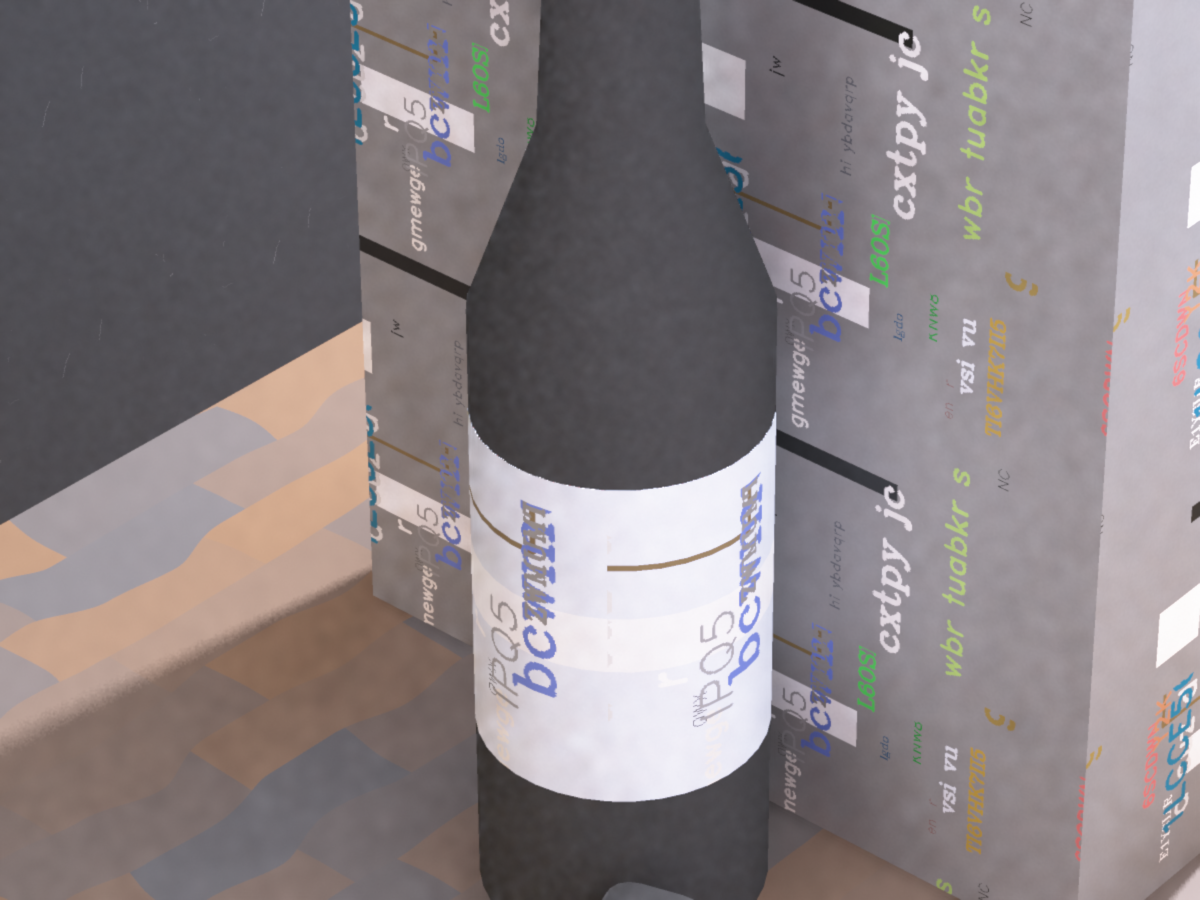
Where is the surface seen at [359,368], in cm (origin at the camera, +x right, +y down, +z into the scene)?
(-5.7, -1.9, 119.2)

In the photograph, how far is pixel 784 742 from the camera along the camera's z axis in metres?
1.041

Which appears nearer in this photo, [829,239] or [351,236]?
[829,239]

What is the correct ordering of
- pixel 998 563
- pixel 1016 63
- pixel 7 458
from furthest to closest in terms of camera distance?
pixel 7 458, pixel 998 563, pixel 1016 63

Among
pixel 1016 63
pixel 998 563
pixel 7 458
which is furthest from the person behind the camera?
pixel 7 458

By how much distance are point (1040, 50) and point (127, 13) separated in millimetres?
272

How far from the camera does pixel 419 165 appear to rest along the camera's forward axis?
3.403ft

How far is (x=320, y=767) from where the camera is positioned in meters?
1.064

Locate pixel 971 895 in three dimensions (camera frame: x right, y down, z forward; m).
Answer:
(0.076, 0.091, 1.022)

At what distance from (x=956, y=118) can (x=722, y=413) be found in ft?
0.236

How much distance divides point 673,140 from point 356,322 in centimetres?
29.3

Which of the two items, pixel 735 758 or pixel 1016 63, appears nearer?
pixel 1016 63

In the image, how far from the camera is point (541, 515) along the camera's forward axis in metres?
0.956

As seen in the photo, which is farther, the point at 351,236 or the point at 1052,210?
the point at 351,236

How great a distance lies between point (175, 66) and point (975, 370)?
248 mm

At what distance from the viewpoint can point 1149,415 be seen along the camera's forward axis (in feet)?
3.110

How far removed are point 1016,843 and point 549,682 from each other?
0.340ft

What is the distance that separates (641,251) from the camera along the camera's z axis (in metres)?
0.928

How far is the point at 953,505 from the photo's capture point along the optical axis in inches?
38.35

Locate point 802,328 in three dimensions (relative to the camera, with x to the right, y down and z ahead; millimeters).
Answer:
(40, -24, 981)

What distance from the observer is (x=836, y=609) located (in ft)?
3.317

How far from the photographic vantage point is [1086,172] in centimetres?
91.1

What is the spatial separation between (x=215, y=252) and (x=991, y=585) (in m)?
0.256
